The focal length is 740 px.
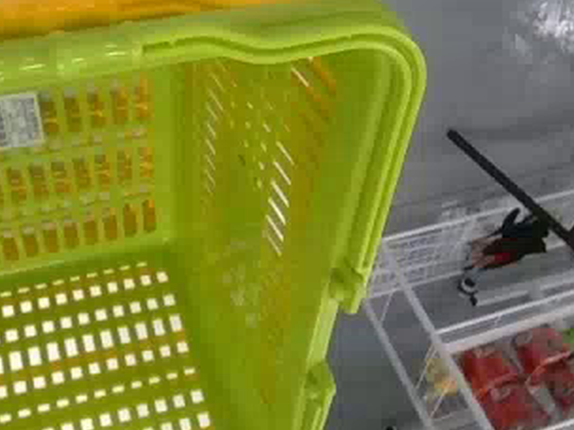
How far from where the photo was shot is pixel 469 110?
1.780m

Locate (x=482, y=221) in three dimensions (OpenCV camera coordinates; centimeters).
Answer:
(51.8, 1.5, 202.8)

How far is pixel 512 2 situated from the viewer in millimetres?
1565

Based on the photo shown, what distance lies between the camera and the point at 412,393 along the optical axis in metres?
1.862

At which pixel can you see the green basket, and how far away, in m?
[61,287], 0.549 m

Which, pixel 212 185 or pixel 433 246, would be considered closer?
pixel 212 185

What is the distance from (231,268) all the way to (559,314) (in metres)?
1.542

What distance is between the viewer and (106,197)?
522mm

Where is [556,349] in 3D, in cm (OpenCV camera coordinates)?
(63.0, 31.6, 180.9)

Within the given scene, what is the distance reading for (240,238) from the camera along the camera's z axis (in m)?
0.431

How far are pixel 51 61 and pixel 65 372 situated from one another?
0.360 metres

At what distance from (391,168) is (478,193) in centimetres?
183.9

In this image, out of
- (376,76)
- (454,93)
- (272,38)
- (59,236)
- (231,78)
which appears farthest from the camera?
(454,93)

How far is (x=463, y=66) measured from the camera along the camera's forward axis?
1659 mm

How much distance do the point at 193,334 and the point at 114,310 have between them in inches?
2.46

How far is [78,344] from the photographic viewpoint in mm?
518

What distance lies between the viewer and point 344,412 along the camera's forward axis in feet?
9.458

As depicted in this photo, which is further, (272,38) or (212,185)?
(212,185)
